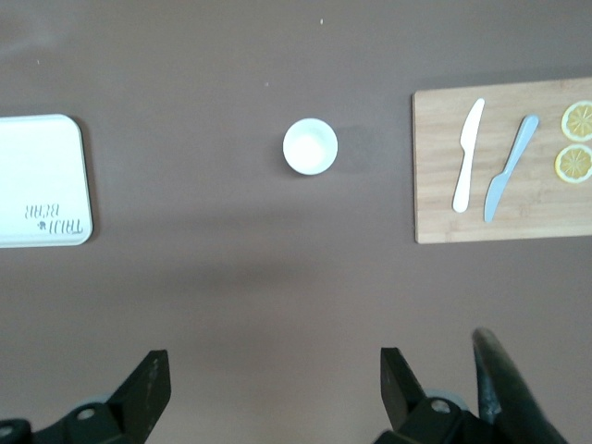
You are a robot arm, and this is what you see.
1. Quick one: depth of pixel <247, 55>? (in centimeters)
56.7 cm
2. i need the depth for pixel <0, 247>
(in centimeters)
63.8 cm
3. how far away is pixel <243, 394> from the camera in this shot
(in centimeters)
64.9 cm
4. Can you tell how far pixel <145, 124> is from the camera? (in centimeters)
59.3 cm
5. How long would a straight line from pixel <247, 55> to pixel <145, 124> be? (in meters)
0.203 m
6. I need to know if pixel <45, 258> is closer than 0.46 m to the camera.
no
